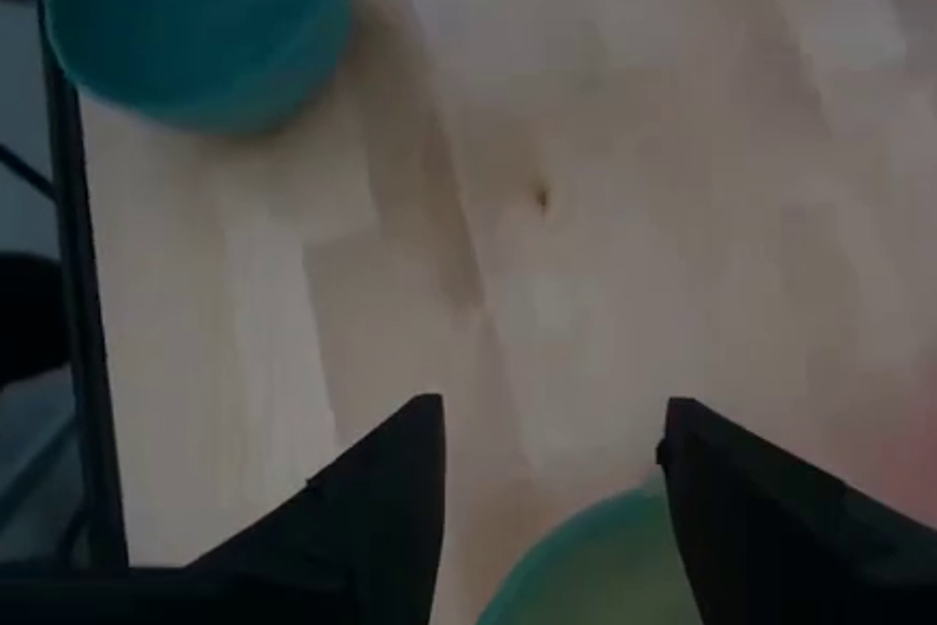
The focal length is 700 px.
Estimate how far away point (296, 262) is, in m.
0.351
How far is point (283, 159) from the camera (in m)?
0.366
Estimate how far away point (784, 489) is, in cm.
7.2
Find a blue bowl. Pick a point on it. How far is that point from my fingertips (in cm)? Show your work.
Where the fingertips would meet: at (544, 422), depth ≈ 10.9 cm
Blue bowl: at (200, 31), depth ≈ 37.7 cm
Forward = object depth - fingertip depth = 37.7 - 10.9 = 26.8 cm
Right of the fingertips ≈ -16.2 cm
Down from the fingertips ≈ -16.7 cm
Straight-line distance = √(forward² + right² + down²) = √(26.8² + (-16.2)² + (-16.7)²) = 35.5 cm
